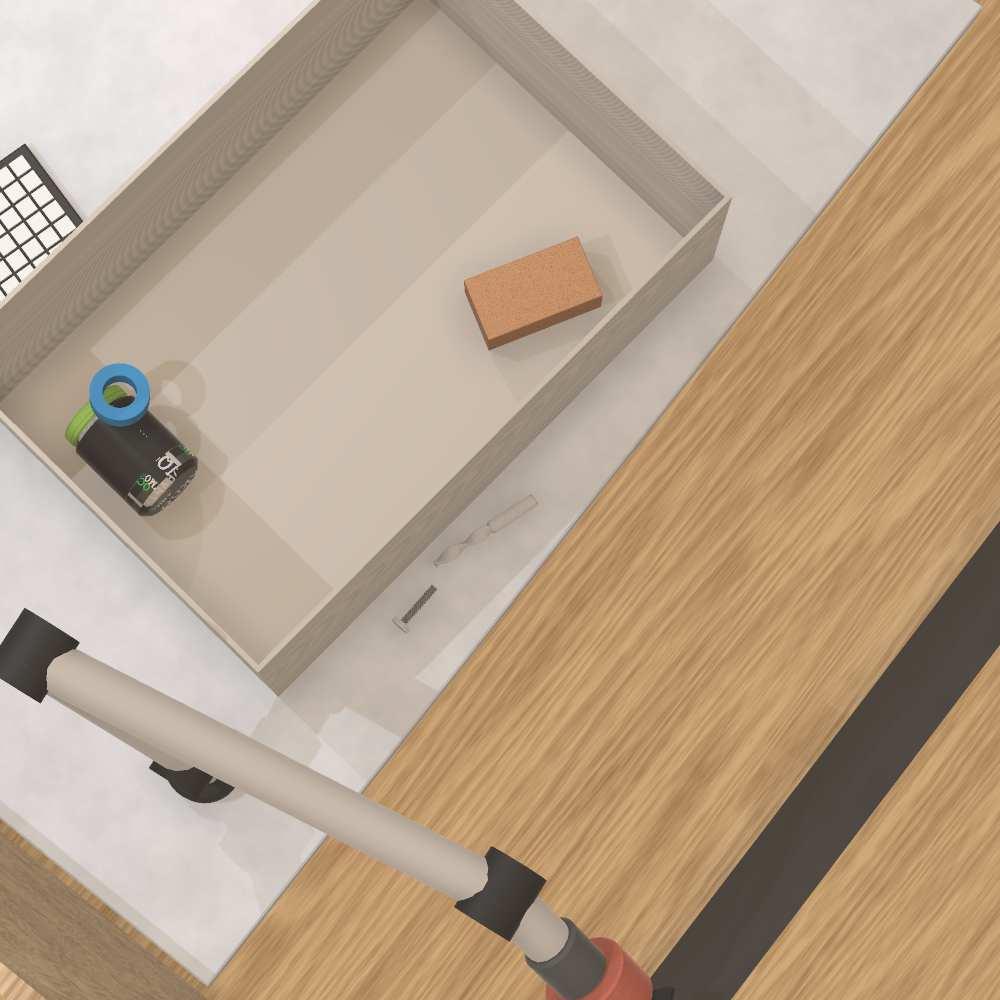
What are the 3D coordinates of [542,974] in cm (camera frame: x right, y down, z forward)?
(3.5, 39.4, 222.8)

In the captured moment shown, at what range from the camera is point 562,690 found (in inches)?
130.42

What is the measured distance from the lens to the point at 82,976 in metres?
2.52

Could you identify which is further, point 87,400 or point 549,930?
point 87,400

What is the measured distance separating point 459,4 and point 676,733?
107.6 cm

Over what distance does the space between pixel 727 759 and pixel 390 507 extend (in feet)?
2.86

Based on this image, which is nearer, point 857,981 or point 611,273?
point 611,273

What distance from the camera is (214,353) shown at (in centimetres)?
260.6

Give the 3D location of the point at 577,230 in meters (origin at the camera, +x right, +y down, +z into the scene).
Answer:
(0.076, -0.264, 2.627)

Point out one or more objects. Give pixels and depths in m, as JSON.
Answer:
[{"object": "box", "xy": [533, 293], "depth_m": 2.569}, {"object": "jar", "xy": [133, 455], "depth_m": 2.510}]

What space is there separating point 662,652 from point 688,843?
237mm

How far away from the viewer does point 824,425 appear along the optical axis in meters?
3.37

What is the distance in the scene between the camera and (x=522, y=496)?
8.482 ft

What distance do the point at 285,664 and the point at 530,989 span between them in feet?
3.17

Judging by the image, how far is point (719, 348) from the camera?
3386 mm

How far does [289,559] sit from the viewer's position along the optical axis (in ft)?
8.44

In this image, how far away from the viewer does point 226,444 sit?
2.59m

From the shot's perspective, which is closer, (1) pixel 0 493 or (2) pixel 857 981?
(1) pixel 0 493
